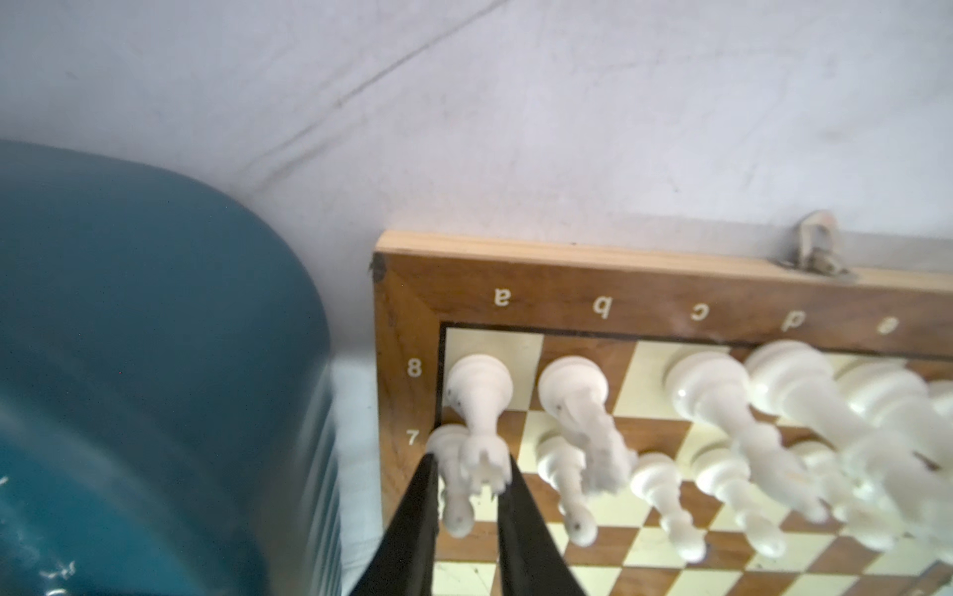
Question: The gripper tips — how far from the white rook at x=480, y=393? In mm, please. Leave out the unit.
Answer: 28

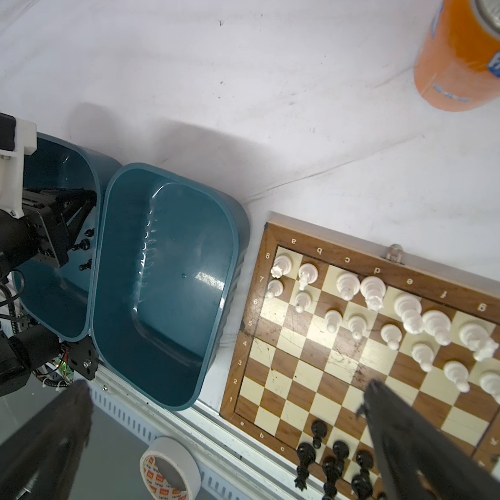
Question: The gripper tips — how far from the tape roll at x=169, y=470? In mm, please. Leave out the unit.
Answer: 448

